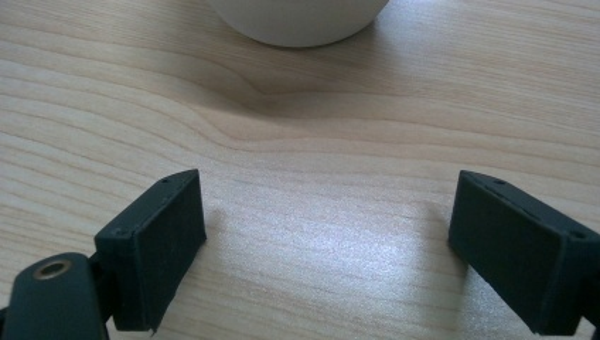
### How far off is pixel (345, 176) from whoever took this picture (cm)?
About 11.1cm.

### Please report the distance between the lens and pixel (539, 319). (in cm)
About 6.3cm.

### What distance is pixel (450, 65) from the camera at (cm)?
About 13.7cm.

### the depth at pixel (256, 43) (cm)?
About 14.4cm.

### Depth estimate for pixel (558, 200), please. (in cm)
About 10.7cm.

### Could you estimate how far pixel (268, 51) is from the camera (cm)?
About 14.1cm.

### For the log: distance between pixel (268, 51) and pixel (558, 200) (cm)?
About 12.8cm.

### Would pixel (164, 16) be more than 7cm from the camera in this shot?
Yes.

